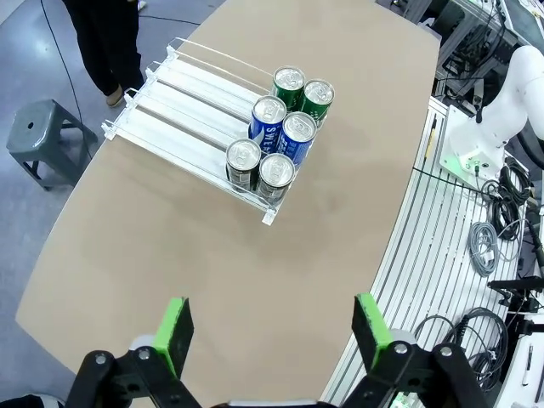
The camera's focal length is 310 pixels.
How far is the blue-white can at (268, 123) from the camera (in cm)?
48.1
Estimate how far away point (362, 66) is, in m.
0.671
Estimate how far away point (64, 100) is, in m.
1.513
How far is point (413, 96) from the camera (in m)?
0.670
